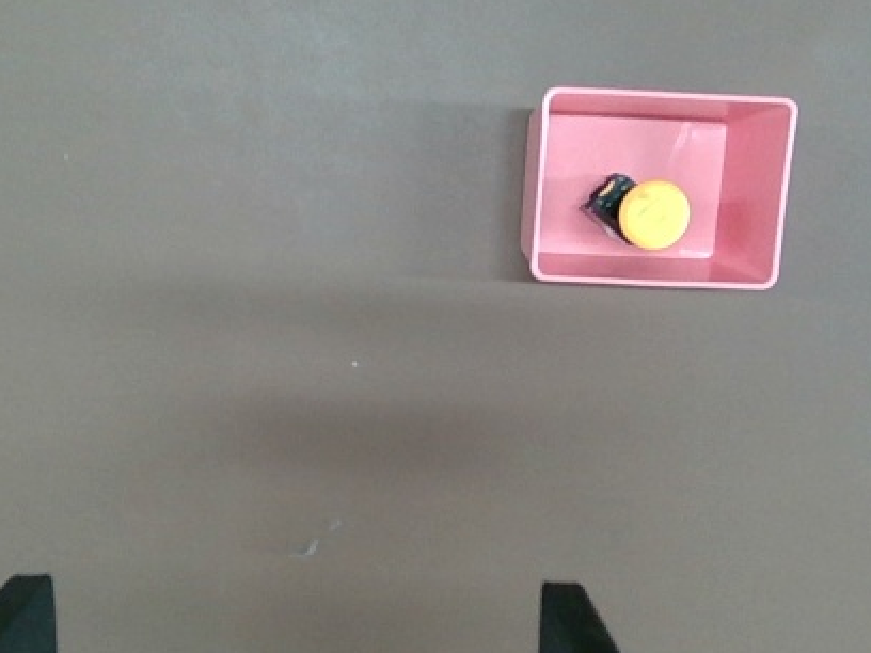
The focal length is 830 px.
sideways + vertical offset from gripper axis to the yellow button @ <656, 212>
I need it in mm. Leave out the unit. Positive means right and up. 178, 75
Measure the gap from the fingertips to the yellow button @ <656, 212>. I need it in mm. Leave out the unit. 359
